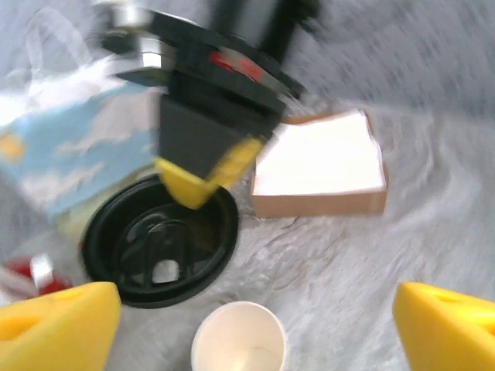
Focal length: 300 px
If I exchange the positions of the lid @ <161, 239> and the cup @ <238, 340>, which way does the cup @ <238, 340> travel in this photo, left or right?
Left.
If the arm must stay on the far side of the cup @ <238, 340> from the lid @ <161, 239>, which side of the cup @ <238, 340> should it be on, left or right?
Right.
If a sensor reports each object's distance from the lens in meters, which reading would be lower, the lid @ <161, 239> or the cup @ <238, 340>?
The lid.
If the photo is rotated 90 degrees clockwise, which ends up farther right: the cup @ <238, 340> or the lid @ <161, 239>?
The lid.
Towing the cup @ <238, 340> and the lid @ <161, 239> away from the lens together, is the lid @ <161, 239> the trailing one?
Yes.
